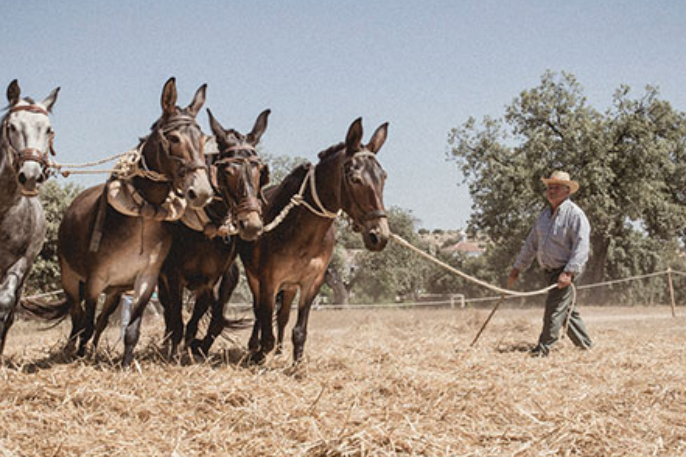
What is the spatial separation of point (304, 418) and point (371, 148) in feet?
8.79

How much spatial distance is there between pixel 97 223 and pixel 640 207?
1129 inches

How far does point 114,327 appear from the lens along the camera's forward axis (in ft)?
50.5

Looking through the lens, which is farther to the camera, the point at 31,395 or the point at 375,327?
the point at 375,327

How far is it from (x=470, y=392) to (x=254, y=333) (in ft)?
9.71

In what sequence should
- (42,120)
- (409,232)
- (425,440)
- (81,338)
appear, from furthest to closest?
(409,232) → (81,338) → (42,120) → (425,440)

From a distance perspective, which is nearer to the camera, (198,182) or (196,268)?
(198,182)

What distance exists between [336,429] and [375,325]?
8.91 m

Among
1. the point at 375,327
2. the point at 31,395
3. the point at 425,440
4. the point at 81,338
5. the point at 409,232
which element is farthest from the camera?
the point at 409,232

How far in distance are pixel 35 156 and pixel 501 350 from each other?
5458mm

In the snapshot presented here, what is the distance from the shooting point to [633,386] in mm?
4514

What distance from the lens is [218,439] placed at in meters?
2.80

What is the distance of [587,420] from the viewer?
344 centimetres

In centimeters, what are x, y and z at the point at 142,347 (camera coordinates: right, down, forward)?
(-230, 136, 664)

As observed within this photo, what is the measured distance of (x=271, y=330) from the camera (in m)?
5.35

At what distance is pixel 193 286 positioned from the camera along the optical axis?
5.73 metres

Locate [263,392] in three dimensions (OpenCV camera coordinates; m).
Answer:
(-0.51, 1.06, 3.73)

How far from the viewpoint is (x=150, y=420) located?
3.14 m

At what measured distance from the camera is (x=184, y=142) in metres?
4.48

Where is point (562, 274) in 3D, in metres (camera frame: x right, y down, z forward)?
(2.53, 0.53, 6.59)

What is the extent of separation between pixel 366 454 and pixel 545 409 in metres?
1.69

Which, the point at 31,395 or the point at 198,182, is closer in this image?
the point at 31,395

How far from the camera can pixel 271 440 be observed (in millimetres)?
2761
